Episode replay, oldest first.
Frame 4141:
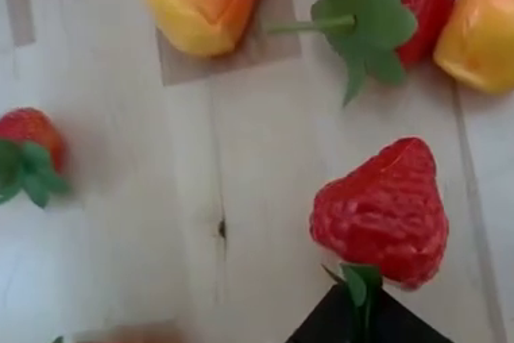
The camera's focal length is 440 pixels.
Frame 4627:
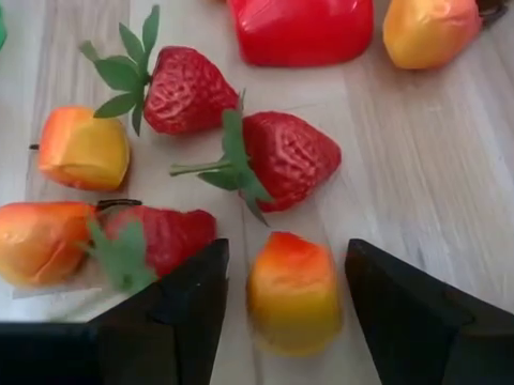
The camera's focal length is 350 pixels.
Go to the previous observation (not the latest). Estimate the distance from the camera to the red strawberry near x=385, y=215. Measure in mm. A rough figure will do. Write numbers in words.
Ninety-six millimetres.
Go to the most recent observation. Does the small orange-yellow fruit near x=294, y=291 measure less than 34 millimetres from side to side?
Yes.
